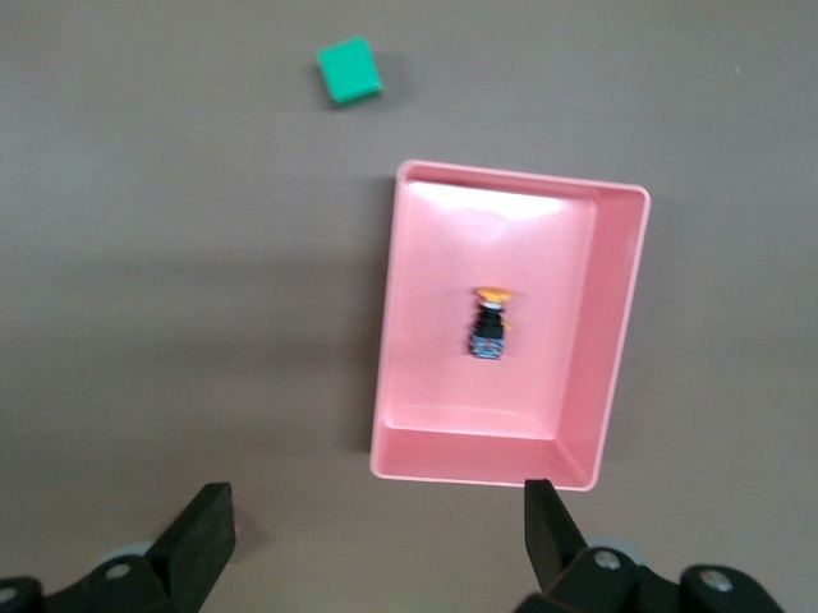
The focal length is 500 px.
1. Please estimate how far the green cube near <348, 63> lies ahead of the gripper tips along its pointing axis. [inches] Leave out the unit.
14.0
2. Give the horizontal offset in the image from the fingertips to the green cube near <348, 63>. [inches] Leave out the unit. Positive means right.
-1.9
